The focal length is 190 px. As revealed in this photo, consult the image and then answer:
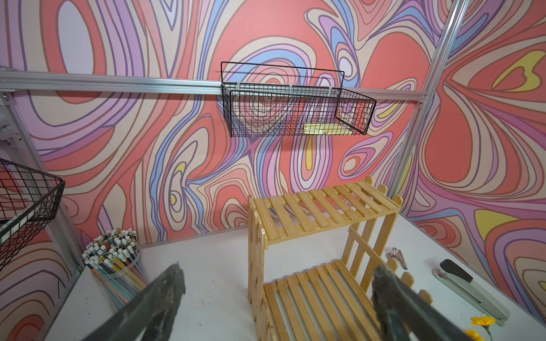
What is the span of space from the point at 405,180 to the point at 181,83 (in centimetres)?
95.2

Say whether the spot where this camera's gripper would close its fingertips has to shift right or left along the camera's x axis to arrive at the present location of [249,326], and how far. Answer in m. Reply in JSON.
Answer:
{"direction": "left", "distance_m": 0.056}

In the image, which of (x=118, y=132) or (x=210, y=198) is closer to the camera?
(x=118, y=132)

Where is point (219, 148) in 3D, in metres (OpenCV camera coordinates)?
(-0.168, -0.056, 0.590)

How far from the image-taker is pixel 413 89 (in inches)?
29.23

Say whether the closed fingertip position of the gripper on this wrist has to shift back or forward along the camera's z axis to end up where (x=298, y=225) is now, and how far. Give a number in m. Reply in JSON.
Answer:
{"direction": "forward", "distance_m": 0.223}

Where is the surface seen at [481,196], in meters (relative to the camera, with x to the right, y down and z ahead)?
(0.679, 0.089, 0.624)

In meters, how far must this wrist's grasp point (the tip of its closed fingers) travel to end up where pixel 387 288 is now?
0.05

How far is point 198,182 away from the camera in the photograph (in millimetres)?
607

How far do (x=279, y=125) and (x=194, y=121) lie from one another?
0.26m

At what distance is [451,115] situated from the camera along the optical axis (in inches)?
26.91

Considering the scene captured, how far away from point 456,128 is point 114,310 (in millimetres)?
1102

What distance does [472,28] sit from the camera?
2.023 ft

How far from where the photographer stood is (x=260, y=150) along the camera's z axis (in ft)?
2.10

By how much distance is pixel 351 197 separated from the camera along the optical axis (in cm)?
39.6

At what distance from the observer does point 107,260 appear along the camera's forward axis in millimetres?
350

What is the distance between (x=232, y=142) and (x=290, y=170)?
242 millimetres

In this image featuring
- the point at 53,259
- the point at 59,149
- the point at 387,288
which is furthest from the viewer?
the point at 53,259

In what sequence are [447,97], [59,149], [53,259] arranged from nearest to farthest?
1. [59,149]
2. [53,259]
3. [447,97]

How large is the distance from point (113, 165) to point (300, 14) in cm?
63.4

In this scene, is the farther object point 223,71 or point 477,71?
point 477,71

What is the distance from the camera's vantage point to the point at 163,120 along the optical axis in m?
0.51

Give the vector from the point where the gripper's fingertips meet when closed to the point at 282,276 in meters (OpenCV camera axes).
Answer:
(0.024, 0.239, 0.445)

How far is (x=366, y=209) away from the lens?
36.4 cm

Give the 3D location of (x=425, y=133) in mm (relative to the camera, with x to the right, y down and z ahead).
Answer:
(611, -131, 773)

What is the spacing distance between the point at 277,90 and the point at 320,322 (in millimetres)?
551
